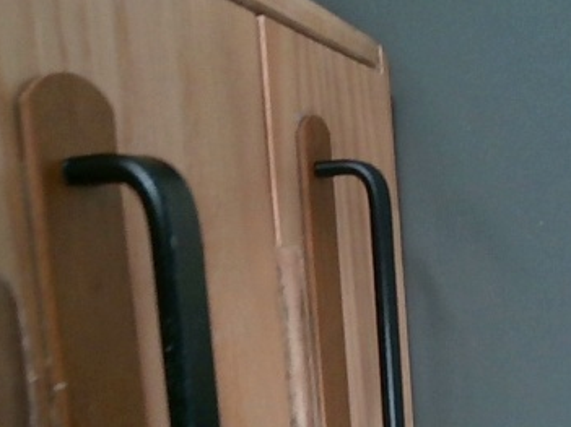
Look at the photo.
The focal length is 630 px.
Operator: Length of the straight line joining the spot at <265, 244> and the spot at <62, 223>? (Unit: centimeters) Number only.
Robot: 10.4
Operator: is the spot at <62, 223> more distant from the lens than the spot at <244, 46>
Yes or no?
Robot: no
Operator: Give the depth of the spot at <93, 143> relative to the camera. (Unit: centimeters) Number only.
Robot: 17.1
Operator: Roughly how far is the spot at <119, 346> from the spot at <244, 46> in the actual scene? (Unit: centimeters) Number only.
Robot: 13.3
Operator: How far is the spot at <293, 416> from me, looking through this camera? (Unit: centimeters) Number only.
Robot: 26.0
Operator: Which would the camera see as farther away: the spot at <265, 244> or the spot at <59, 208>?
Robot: spot at <265, 244>
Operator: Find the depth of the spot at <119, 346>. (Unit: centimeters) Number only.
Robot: 16.9
